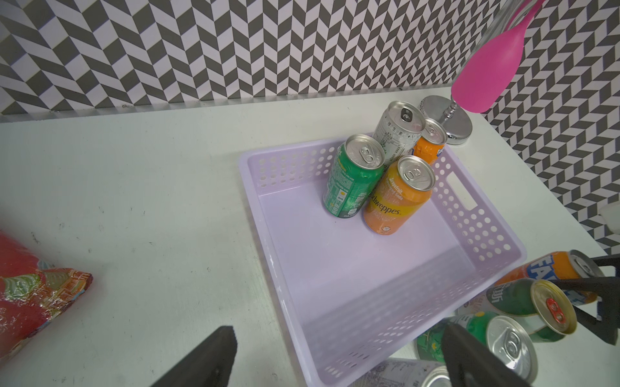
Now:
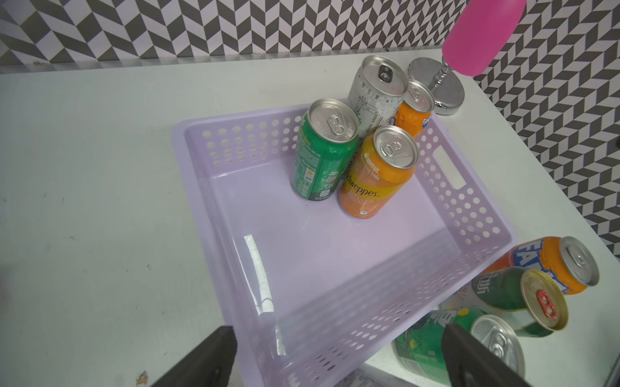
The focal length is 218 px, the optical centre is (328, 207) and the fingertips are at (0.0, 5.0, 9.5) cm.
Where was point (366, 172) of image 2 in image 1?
[390, 193]
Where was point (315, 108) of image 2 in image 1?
[350, 141]
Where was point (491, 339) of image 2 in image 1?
[506, 337]
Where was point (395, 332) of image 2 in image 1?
[413, 334]
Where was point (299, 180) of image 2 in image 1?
[332, 200]
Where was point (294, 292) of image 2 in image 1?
[326, 297]
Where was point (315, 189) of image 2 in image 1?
[344, 208]
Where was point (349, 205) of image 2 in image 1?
[374, 222]
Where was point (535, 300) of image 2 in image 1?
[545, 307]
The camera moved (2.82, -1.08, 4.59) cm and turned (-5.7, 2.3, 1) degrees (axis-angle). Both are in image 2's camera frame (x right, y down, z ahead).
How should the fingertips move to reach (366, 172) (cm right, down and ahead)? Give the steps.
Match in image 1: (390, 193)
Lens distortion: small
With the camera's turn undone = (390, 193) rotated by (5.7, -2.3, -1) degrees = (381, 170)
Parallax in x = 381 - 366 = 15 px
Pixels from centre = 381 - 328 = 53 px
Depth = (focal length * move right - pixels from centre * move ahead) / parallax = (218 * 2.82 - 53 * 4.59) / 15 = (614.76 - 243.27) / 15 = 371.49 / 15 = 24.8 cm
Right of the camera ~ 4.3 cm
Down from the camera ~ -3.7 cm
Offset = (right, down, depth) - fingertips = (4.3, -3.7, 24.8) - (0.0, 5.0, 9.5) = (4.3, -8.7, 15.3) cm
Is that point where the fingertips would close? no
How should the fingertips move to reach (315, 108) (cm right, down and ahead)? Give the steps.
Match in image 1: (350, 141)
Lens distortion: small
With the camera's turn undone = (350, 141) rotated by (5.7, -2.3, -1) degrees = (340, 116)
Parallax in x = 340 - 315 = 25 px
Pixels from centre = 340 - 328 = 12 px
Depth = (focal length * move right - pixels from centre * move ahead) / parallax = (218 * 2.82 - 12 * 4.59) / 25 = (614.76 - 55.08) / 25 = 559.68 / 25 = 22.4 cm
Right of the camera ~ -1.3 cm
Down from the camera ~ -9.7 cm
Offset = (right, down, depth) - fingertips = (-1.3, -9.7, 22.4) - (0.0, 5.0, 9.5) = (-1.3, -14.7, 12.9) cm
Is that point where the fingertips would close? no
